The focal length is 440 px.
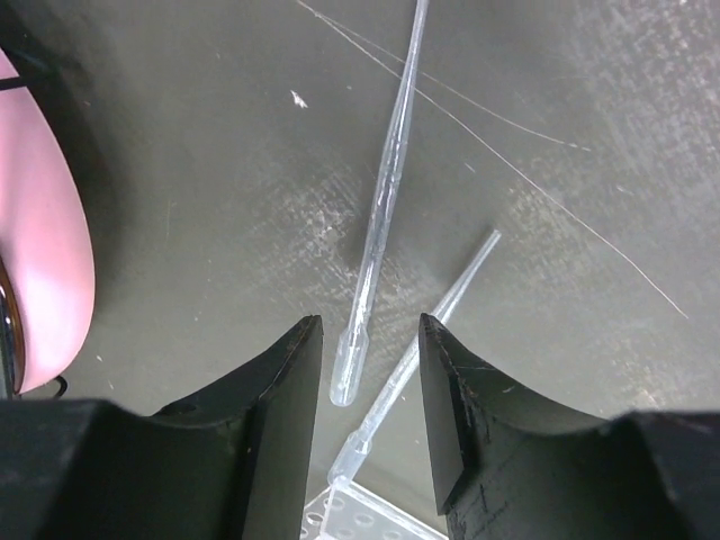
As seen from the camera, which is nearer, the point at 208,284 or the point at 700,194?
the point at 700,194

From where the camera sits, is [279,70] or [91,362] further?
[91,362]

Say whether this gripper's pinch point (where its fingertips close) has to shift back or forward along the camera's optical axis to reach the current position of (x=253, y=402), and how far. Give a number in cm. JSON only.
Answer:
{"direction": "back", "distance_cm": 7.2}

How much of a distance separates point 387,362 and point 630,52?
0.444 feet

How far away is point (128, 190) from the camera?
0.551 feet

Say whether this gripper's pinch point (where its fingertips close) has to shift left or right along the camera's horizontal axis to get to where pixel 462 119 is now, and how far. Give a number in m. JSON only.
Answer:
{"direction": "right", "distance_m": 0.029}

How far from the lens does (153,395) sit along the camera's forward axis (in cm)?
22.5

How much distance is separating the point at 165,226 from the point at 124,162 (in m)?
0.028

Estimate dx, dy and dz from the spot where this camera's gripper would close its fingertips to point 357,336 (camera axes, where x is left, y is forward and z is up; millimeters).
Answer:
(5, 33, -8)

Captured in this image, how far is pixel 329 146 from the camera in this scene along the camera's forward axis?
0.480ft

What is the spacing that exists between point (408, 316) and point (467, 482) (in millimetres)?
100

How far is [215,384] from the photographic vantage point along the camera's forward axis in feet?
0.292

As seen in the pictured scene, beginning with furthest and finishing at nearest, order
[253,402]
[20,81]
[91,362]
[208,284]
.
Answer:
[91,362] → [208,284] → [20,81] → [253,402]

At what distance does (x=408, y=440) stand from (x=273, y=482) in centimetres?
14.0

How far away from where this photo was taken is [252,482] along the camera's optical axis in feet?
0.216

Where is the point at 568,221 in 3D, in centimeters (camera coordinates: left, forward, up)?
(-6.7, 14.4, 1.6)

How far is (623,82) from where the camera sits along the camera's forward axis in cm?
12.2

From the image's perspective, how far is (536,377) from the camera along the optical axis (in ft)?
0.579

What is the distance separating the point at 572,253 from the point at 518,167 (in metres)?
0.036

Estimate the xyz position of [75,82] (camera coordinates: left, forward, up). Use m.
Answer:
(0.101, 0.151, 0.065)

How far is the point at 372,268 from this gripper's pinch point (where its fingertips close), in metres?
0.026

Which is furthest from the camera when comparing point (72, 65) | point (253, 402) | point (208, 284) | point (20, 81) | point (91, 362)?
point (91, 362)

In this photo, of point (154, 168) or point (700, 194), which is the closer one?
point (700, 194)

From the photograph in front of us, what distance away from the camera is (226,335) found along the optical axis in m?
0.196

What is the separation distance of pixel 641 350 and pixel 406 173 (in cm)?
11.0

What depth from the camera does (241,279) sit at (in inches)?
7.05

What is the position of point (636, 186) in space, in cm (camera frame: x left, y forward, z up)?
(-8.4, 13.5, 2.6)
